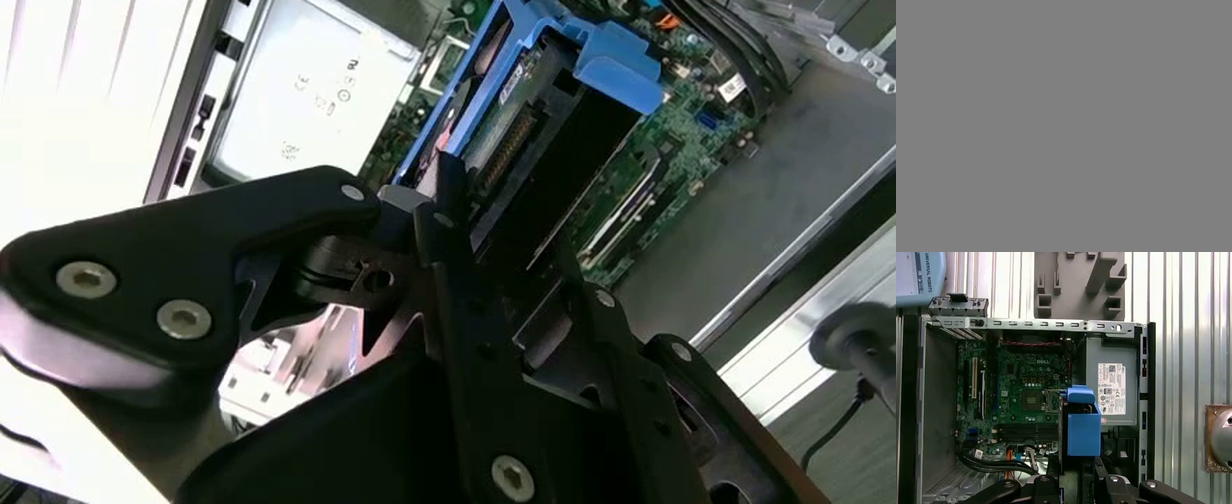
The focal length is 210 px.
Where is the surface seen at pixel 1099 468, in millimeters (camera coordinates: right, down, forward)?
(22, 54, 127)

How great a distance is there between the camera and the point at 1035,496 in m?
0.091

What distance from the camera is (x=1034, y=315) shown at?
1.517ft

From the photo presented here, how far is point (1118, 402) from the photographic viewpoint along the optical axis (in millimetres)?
315

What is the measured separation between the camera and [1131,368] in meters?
0.317

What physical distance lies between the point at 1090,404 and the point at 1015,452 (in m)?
0.344

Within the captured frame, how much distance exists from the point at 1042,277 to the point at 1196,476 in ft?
1.889

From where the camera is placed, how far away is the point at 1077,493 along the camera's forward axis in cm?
12.9

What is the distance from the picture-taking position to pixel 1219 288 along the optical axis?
0.494m

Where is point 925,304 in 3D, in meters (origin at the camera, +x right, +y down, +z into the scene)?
(-0.294, -0.161, 0.436)

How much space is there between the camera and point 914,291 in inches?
16.81

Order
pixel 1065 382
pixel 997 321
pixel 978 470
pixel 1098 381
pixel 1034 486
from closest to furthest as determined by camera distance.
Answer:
pixel 1034 486 < pixel 997 321 < pixel 1098 381 < pixel 978 470 < pixel 1065 382

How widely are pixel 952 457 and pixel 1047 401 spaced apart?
0.753ft

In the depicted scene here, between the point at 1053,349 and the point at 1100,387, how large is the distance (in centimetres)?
10.9

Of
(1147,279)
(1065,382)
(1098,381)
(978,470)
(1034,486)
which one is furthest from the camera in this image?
(1147,279)

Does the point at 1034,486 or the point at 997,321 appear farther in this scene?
the point at 997,321

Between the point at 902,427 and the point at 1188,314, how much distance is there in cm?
59.9

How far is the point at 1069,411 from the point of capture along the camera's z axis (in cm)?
12.9

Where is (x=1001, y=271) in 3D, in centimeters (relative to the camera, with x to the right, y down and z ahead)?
(-14.1, -24.5, 46.4)

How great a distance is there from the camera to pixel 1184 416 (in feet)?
1.585

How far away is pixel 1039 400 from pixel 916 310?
0.337m

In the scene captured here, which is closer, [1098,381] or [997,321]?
[997,321]

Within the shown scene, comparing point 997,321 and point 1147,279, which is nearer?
point 997,321
